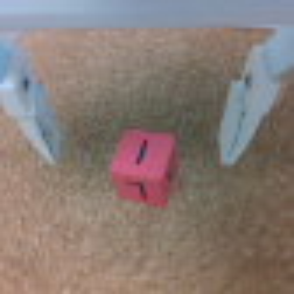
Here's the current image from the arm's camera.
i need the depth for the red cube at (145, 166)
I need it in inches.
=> 8.8 in
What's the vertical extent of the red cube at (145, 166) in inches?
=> 1.4 in
